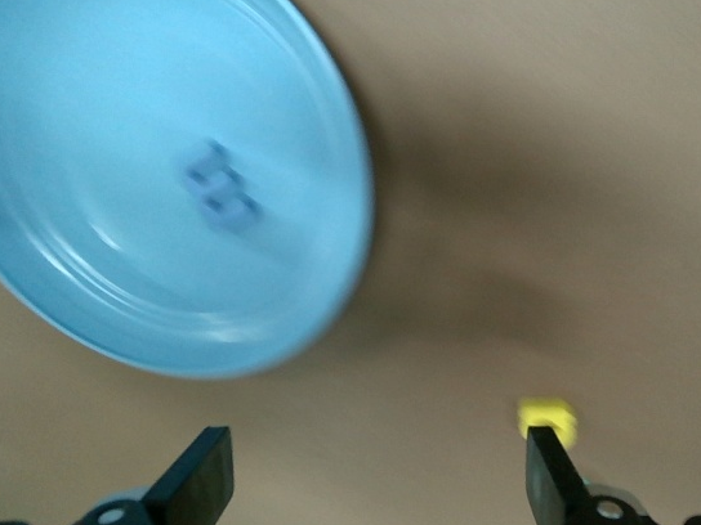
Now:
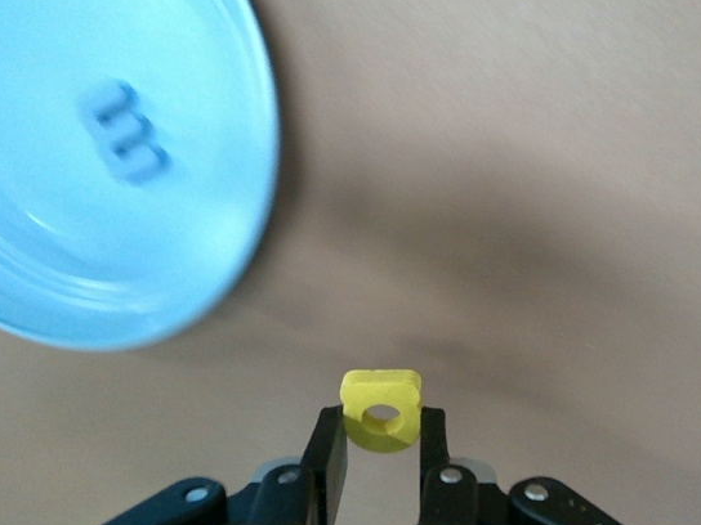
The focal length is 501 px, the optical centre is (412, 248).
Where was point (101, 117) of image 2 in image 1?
[195, 174]
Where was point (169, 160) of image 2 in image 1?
[259, 208]
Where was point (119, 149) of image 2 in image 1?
[213, 203]
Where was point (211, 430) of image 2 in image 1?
[309, 429]
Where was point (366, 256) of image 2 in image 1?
[443, 279]
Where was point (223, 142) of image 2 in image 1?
[309, 190]
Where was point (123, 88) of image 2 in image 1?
[213, 146]
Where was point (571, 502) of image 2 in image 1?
on the gripper
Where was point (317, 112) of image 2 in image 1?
[393, 157]
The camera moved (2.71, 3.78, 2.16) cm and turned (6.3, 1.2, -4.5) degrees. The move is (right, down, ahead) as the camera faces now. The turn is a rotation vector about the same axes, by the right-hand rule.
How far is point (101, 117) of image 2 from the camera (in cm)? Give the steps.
Same point in image 1: (195, 174)
Lens distortion: small
With the camera's turn undone = (195, 174) rotated by (-6.3, -1.2, 4.5) degrees = (189, 212)
Parallax in y = 212 - 117 = 95 px
Pixels from centre = 212 - 248 = -36 px
Depth = (focal length * move down - pixels from centre * move ahead) / parallax = (501 * 3.78 - (-36) * 2.16) / 95 = (1893.78 - (-77.76)) / 95 = 1971.54 / 95 = 20.8 cm
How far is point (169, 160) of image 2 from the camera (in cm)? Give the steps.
Same point in image 1: (259, 208)
Lens distortion: small
With the camera's turn undone = (259, 208) rotated by (-6.3, -1.2, 4.5) degrees = (250, 251)
Parallax in y = 251 - 160 = 91 px
Pixels from centre = 251 - 248 = 3 px
Depth = (focal length * move down - pixels from centre * move ahead) / parallax = (501 * 3.78 - 3 * 2.16) / 91 = (1893.78 - 6.48) / 91 = 1887.3 / 91 = 20.7 cm
